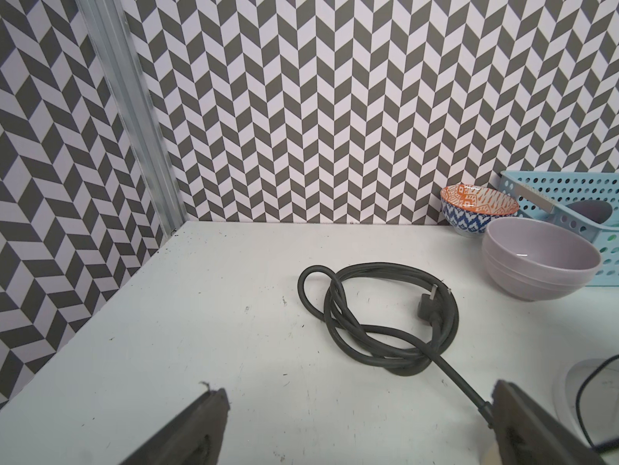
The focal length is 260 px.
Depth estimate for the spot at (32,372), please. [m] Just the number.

0.273

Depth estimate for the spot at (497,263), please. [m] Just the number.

0.288

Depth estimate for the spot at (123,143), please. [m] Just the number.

0.406

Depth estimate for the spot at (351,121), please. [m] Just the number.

0.430

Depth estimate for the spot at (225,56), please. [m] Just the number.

0.397

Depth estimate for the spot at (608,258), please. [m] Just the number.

0.290

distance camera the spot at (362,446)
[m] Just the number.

0.178

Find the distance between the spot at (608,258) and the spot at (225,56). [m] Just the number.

0.565

